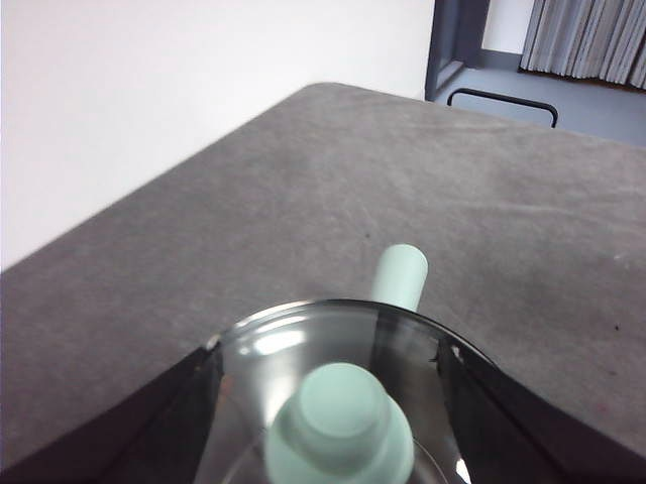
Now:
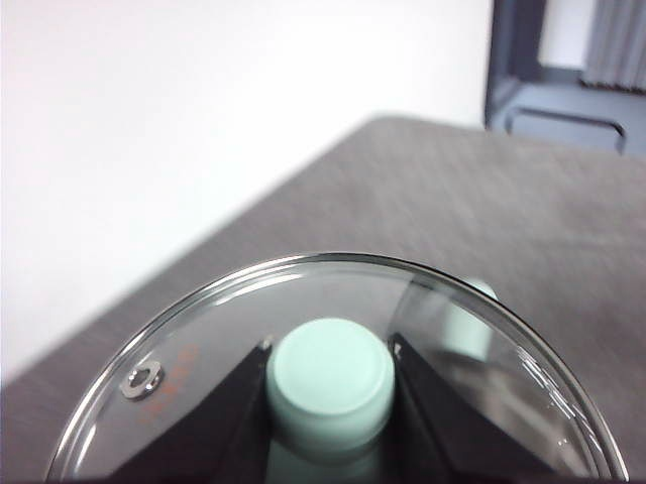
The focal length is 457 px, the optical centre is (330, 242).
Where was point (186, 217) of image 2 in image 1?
[96, 178]
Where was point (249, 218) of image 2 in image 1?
[172, 183]
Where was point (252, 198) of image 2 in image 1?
[176, 161]
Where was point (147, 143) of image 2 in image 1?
[45, 90]
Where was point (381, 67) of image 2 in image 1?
[319, 30]
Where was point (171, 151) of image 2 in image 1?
[74, 101]
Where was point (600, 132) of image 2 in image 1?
[535, 110]
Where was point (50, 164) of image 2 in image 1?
out of view
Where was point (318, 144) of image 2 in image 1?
[251, 108]
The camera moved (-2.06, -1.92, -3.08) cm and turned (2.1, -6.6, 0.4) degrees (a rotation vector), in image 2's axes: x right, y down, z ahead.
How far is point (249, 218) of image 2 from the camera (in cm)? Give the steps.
In image 1: (172, 183)
Lens distortion: small
Without the rotation = (172, 183) rotated by (-2.1, 6.6, -0.4) degrees = (229, 202)
Parallax in x = 229 − 249 = -20 px
Pixels from centre = 229 − 330 = -101 px
Depth = (focal length × move right − pixels from centre × move ahead) / parallax = (457 × (-2.06) − (-101) × (-3.08)) / (-20) = (-941.42 − 311.08) / (-20) = -1252.5 / (-20) = 62.6 cm
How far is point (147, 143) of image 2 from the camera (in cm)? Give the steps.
In image 1: (45, 90)
Lens distortion: small
Without the rotation = (45, 90) rotated by (-2.1, 6.6, -0.4) degrees = (115, 119)
Parallax in x = 115 − 147 = -32 px
Pixels from centre = 115 − 330 = -215 px
Depth = (focal length × move right − pixels from centre × move ahead) / parallax = (457 × (-2.06) − (-215) × (-3.08)) / (-32) = (-941.42 − 662.2) / (-32) = -1603.62 / (-32) = 50.1 cm
